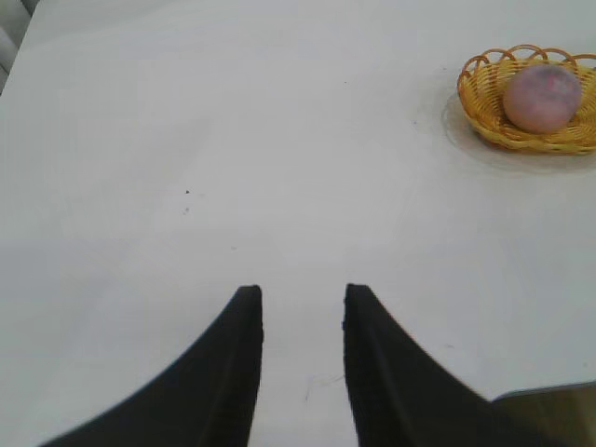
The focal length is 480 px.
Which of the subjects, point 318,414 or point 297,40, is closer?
point 318,414

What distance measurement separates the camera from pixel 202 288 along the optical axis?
384mm

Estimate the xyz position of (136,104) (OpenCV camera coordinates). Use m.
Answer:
(-0.179, -0.114, 0.516)

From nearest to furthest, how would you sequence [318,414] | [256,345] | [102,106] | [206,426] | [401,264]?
[206,426], [256,345], [318,414], [401,264], [102,106]

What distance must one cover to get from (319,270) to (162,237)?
0.14 metres

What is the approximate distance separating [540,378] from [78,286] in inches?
13.92

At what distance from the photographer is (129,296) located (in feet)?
1.25

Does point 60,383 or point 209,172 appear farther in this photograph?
point 209,172

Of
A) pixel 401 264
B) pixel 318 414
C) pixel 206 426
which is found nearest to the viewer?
pixel 206 426

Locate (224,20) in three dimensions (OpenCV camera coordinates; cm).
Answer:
(-9.9, -24.0, 60.6)

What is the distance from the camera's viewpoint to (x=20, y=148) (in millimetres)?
483

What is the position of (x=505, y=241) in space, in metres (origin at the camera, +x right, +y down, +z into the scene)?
(0.166, 0.025, 0.399)

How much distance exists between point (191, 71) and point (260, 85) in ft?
0.28

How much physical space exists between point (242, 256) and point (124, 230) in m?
0.11

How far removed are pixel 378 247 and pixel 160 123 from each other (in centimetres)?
26.1

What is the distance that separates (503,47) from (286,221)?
340mm

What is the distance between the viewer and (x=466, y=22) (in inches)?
23.00

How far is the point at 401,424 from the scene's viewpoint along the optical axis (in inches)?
2.60

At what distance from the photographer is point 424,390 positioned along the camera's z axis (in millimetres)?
76

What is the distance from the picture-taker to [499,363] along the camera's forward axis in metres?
0.34

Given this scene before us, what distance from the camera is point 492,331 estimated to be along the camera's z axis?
1.166 feet

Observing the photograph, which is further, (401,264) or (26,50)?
(26,50)

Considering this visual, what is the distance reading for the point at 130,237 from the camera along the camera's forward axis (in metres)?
0.42
